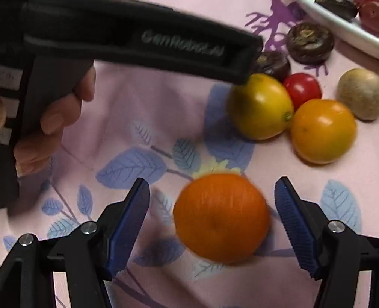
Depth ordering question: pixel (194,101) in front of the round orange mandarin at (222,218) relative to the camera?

Nope

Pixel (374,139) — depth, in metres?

Around 0.122 m

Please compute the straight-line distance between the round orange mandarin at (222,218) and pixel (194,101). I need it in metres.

Around 0.096 m

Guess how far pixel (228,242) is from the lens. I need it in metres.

Around 0.100 m

